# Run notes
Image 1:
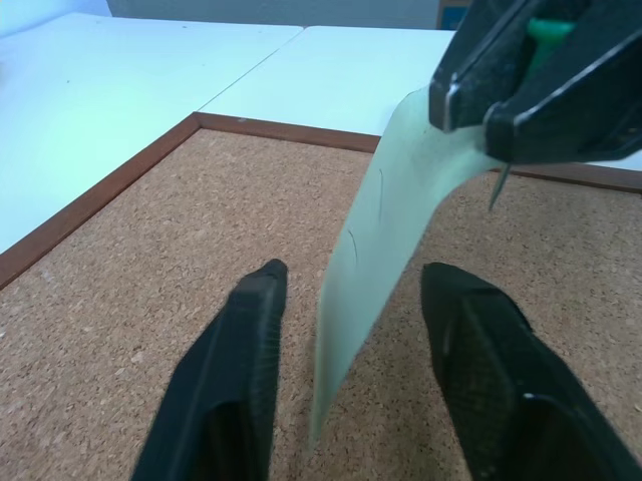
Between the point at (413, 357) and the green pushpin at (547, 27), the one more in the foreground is the green pushpin at (547, 27).
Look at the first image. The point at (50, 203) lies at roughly 223mm from the camera.
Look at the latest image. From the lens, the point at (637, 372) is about 127mm away.
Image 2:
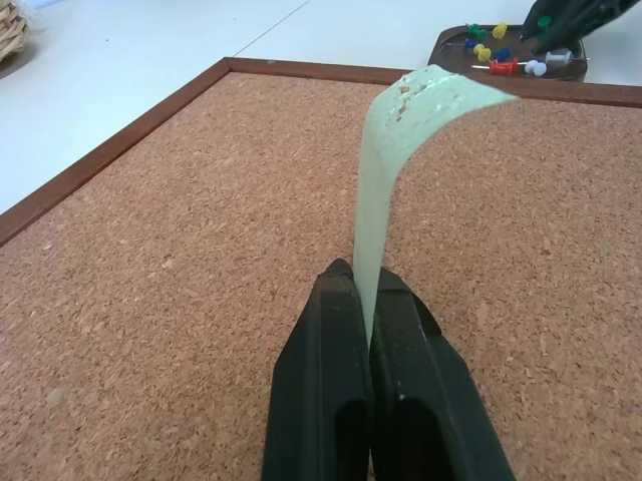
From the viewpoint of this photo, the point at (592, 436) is 91mm away.
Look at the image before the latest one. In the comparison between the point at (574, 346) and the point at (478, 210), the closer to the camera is the point at (574, 346).
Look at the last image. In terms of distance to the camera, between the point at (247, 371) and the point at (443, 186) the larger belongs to the point at (443, 186).
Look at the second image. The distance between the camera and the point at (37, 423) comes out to 109mm.
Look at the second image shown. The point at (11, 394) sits 117mm from the camera.
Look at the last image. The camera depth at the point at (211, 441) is 101mm.
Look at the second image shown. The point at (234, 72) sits 277mm from the camera.
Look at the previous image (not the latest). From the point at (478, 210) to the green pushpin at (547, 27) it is 141mm.
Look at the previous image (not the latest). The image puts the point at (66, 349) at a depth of 143mm.
